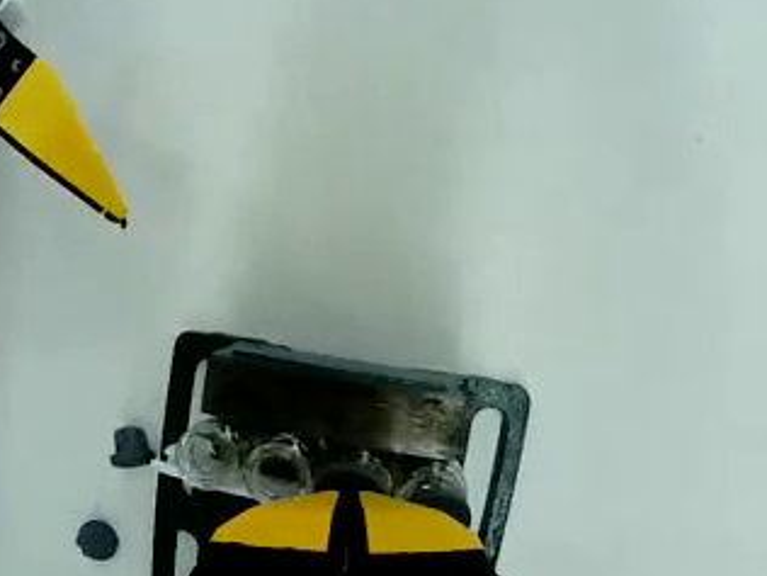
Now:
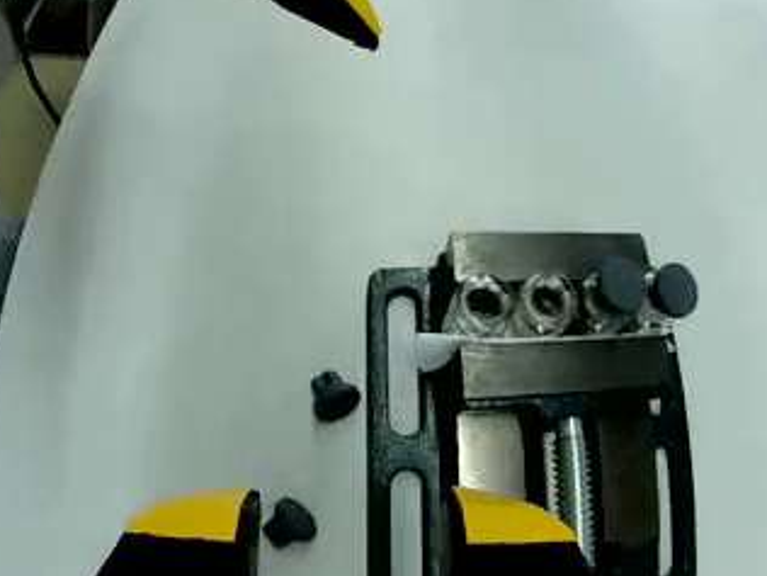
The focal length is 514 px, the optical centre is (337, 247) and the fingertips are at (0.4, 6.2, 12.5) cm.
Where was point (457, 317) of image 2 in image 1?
[183, 452]
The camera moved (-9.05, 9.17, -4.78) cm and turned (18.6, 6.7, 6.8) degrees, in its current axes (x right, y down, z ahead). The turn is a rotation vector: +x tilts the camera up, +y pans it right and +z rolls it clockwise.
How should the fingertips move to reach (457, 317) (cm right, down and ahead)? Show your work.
Match in image 1: (183, 452)
Lens distortion: large, but it has little effect on this depth
With the camera's turn undone = (183, 452) rotated by (-18.6, -6.7, -6.8) degrees = (114, 729)
Parallax in y = 729 - 317 = 412 px
Pixels from centre = 729 - 247 = 482 px
Depth = (focal length * move down - pixels from centre * move ahead) / parallax = (514 * 9.17 - 482 * (-4.78)) / 412 = (4713.38 - (-2303.96)) / 412 = 7017.34 / 412 = 17.0 cm
Right of the camera ~ 4.1 cm
Down from the camera ~ 2.4 cm
Offset = (right, down, depth) - fingertips = (4.1, 2.4, 17.0) - (0.4, 6.2, 12.5) = (3.7, -3.8, 4.5) cm
If I closed now, would that point be between the fingertips? no
